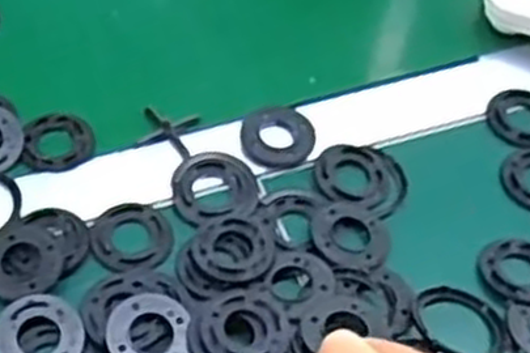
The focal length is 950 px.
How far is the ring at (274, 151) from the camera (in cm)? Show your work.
Opposite edges: (239, 137), (315, 137)
Real size ≈ 4.5 cm
Size in the image = 315 − 239 = 76 px
Depth = focal length × real size / size in the image = 950 × 4.5 / 76 = 56.2 cm
